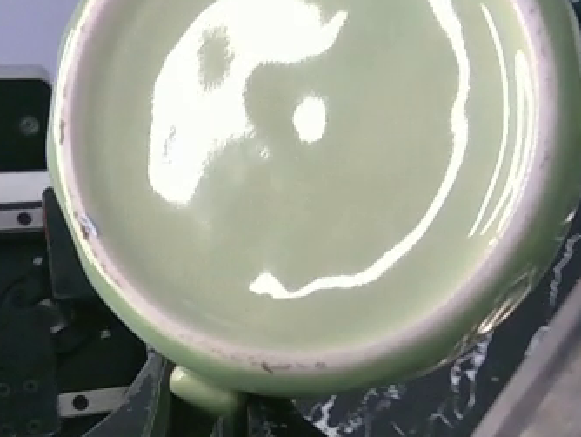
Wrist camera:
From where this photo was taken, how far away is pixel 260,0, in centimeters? 10.0 centimeters
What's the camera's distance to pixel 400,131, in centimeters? 9.1 centimeters
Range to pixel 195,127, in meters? 0.100 meters
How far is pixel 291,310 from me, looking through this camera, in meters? 0.091 meters
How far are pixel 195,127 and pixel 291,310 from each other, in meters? 0.030 meters
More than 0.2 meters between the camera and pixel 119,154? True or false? false
